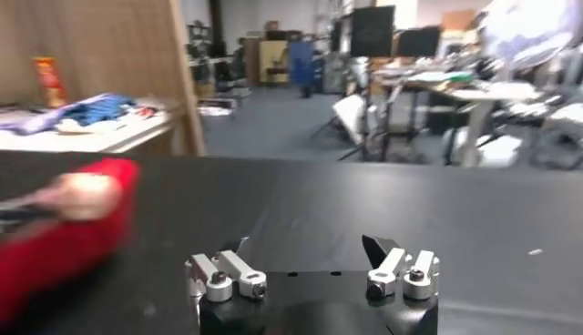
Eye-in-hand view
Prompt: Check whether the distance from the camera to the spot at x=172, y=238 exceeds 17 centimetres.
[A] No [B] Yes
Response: B

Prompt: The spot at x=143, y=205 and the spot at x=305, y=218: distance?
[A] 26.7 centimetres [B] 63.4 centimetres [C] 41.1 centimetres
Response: A

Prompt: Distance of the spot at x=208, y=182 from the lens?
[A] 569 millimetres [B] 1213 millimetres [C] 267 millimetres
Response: A

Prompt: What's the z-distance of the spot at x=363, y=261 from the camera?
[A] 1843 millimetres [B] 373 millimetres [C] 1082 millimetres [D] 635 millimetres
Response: B

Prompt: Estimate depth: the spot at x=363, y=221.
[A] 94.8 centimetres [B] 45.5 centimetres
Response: B

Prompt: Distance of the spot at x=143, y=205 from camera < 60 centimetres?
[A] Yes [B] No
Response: A

